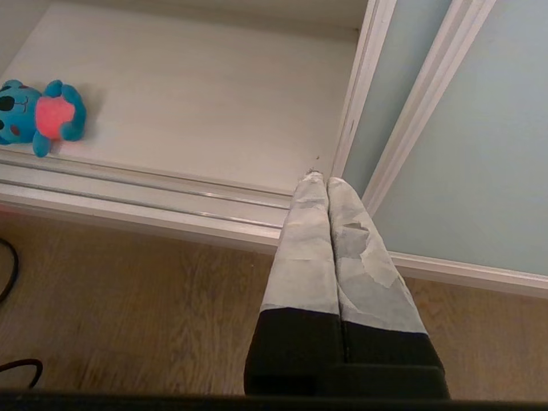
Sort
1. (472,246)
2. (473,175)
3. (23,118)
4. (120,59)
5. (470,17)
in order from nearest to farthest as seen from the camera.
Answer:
(470,17) < (473,175) < (472,246) < (23,118) < (120,59)

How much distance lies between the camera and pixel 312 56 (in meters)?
0.881

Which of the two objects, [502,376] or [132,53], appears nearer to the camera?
[502,376]

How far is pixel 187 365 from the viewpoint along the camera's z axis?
668 mm

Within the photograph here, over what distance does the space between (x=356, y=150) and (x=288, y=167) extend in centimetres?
29.1

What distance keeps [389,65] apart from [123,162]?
58.2cm

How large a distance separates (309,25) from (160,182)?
0.548m

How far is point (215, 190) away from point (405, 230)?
1.201ft

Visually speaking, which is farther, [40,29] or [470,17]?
[40,29]

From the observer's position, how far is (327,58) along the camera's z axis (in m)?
0.878

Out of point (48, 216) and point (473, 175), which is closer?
point (473, 175)

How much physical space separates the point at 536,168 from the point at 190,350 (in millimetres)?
612

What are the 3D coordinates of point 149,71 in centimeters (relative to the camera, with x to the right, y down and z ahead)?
(-28.2, -30.7, 85.2)

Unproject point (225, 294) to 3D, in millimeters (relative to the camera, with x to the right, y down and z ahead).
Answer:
(-93, 174, 725)

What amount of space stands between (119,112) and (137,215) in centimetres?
24.6

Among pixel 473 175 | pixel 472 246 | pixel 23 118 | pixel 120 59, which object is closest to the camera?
pixel 473 175

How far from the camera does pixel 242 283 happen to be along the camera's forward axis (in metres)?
0.734

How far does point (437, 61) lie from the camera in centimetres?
29.5

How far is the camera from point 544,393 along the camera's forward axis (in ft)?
2.118

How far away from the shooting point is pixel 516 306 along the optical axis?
2.360ft

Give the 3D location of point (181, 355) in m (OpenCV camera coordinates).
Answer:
(-0.168, 0.274, 0.675)

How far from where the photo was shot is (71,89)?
2.420 feet

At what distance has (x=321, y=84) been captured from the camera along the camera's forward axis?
84.2 cm
